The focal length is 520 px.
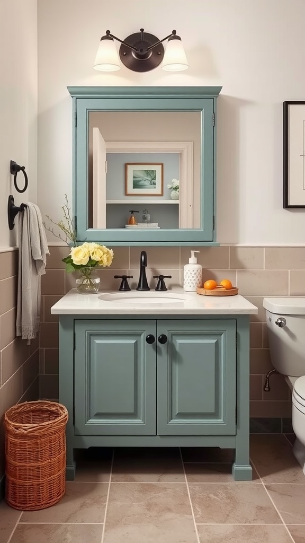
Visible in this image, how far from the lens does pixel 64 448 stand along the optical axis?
2.06 meters

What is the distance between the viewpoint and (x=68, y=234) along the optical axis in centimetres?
262

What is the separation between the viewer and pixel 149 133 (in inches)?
101

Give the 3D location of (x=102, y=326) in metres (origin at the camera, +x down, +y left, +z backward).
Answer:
(0.23, 0.21, -2.16)

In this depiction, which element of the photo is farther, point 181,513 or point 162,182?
point 162,182

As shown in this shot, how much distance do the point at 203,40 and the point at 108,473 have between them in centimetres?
214

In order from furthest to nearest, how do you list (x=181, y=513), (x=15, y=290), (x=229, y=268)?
(x=229, y=268)
(x=15, y=290)
(x=181, y=513)

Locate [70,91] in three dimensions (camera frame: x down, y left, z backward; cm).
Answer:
(-89, 41, -255)

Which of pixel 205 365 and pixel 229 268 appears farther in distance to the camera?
pixel 229 268

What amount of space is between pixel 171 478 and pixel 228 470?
0.27m

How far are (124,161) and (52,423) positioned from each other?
1300 mm

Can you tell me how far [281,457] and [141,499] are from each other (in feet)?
2.54

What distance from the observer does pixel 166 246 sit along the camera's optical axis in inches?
105

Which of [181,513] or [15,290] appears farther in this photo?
[15,290]

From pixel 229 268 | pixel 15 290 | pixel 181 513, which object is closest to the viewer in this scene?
pixel 181 513

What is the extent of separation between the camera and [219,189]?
2656 mm

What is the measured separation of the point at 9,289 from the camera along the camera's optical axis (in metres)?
2.19

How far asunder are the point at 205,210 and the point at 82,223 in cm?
62

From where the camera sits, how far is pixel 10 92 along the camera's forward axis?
7.13 ft

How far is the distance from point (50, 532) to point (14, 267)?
106 cm

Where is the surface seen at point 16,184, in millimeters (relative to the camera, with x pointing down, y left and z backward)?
(-367, 578, -2189)

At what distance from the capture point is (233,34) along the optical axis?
2633 millimetres

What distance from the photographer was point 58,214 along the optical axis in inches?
105
